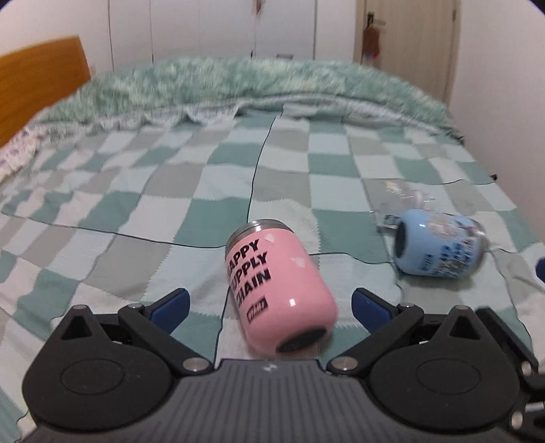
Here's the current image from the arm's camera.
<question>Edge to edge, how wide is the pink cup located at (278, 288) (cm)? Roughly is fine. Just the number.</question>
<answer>8</answer>
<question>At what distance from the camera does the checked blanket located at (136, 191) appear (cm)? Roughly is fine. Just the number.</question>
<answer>41</answer>
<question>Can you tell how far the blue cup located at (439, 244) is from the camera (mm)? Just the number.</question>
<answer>241</answer>
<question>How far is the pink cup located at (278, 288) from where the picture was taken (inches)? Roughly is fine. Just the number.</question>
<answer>7</answer>
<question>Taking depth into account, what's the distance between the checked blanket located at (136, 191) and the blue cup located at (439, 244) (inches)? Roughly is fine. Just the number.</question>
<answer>19</answer>
